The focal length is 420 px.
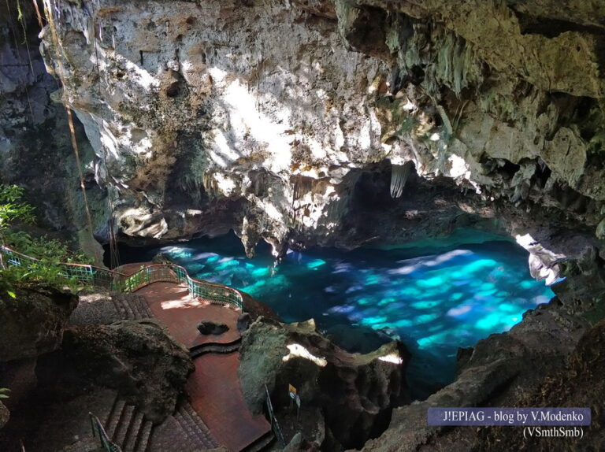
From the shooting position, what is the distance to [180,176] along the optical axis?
58.4 feet

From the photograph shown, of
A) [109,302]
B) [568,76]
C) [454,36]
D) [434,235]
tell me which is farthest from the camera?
[434,235]

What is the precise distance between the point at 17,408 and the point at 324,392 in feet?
21.3

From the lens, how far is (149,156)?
16.1m

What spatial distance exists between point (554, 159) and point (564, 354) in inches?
181

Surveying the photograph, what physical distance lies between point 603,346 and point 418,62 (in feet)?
18.9

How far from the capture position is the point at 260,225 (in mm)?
19078

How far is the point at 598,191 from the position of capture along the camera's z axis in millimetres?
7188

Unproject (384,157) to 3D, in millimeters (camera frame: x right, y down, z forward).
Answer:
(2575, -2177, 13219)

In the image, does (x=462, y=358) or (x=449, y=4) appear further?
(x=462, y=358)

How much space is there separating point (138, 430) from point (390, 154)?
999 cm

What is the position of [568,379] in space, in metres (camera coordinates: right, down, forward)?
(4.10, 2.37, 6.45)

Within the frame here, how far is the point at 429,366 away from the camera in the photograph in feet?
49.2

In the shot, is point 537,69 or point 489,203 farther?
point 489,203

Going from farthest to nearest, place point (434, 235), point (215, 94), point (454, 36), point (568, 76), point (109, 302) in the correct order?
point (434, 235)
point (215, 94)
point (109, 302)
point (454, 36)
point (568, 76)

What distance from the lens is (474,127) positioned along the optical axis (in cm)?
954

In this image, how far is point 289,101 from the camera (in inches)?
534

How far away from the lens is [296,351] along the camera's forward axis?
10.3m

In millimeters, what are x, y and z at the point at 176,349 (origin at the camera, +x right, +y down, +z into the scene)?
(-3210, 3130, 10625)

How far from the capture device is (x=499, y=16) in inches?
216

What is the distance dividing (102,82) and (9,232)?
6473 millimetres

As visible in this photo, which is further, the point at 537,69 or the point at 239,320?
the point at 239,320

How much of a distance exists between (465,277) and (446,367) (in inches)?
198
